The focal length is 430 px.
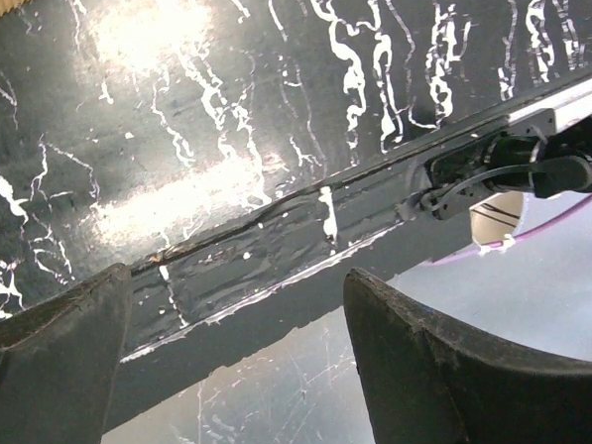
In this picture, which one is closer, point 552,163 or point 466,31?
point 552,163

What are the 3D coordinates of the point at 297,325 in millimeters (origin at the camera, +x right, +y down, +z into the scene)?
(1, 104, 432)

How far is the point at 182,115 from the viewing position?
0.340 m

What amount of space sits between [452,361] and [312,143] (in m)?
0.340

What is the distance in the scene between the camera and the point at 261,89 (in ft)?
1.213

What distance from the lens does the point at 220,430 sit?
41.0cm

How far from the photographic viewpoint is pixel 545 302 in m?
0.632

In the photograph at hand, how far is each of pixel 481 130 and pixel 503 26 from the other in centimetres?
11.3

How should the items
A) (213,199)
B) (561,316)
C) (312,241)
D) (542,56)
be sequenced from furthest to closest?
1. (561,316)
2. (542,56)
3. (312,241)
4. (213,199)

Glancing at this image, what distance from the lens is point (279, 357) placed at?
0.428 metres

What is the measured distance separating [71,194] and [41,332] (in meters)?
0.260

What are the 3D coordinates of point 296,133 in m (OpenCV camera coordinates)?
(0.000, -0.081, 0.394)

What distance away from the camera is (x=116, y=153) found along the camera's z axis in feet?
1.048

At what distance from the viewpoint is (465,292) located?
547 millimetres

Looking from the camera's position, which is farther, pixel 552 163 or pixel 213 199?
pixel 552 163

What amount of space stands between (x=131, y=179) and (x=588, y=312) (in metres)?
0.690

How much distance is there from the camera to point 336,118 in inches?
16.24

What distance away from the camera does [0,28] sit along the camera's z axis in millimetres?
268

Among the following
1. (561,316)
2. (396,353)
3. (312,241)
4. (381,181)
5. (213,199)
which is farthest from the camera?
(561,316)

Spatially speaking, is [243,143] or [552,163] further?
[552,163]

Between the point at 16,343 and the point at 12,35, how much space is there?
0.288m

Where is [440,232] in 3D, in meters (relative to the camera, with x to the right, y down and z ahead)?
(0.161, 0.012, 0.505)
